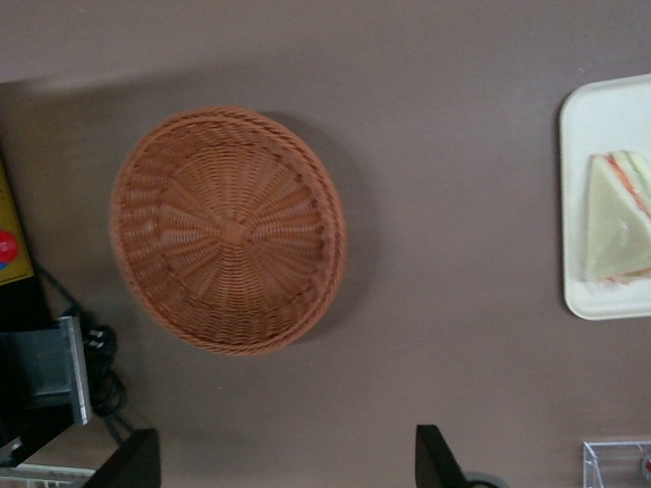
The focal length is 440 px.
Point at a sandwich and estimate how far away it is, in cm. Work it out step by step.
Location: (635, 237)
Edges: (642, 158), (642, 277)
Span in pixels = 277 − 158 = 119 px
True span ≈ 13.4 cm
Depth = focal length × true span ÷ span in pixels = 440 × 13.4 ÷ 119 = 49.5 cm
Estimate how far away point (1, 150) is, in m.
0.58
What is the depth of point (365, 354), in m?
0.58
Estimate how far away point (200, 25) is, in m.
0.51
